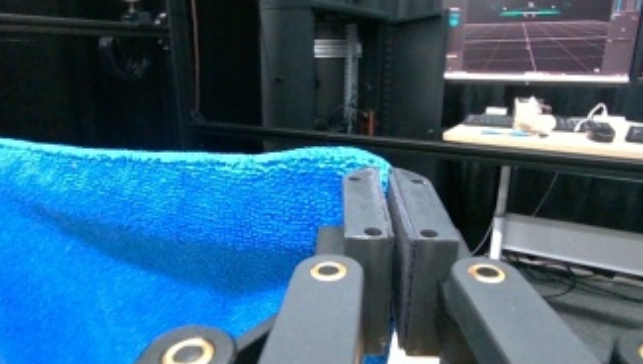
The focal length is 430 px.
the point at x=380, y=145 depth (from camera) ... 1.128 m
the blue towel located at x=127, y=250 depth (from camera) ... 0.189 m
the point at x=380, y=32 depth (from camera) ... 1.955 m
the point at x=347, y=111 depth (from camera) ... 2.121 m
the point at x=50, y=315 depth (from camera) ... 0.219 m
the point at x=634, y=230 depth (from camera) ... 1.673 m
